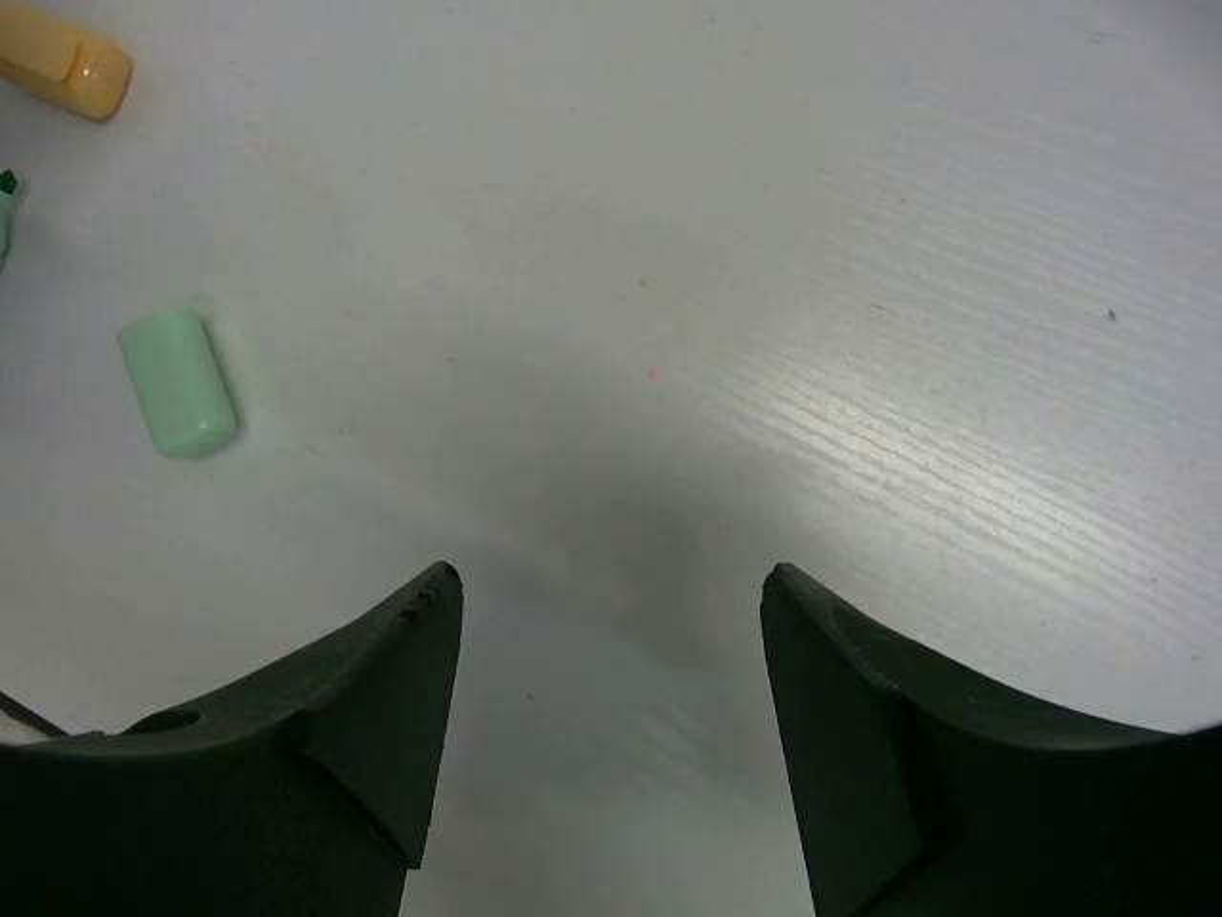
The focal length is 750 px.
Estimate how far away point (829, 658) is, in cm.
10.2
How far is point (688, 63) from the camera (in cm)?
20.0
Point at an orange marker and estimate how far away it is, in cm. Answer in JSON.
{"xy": [69, 65], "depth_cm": 21.6}
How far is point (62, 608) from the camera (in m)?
0.232
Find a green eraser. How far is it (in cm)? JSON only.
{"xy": [167, 352], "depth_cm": 21.1}
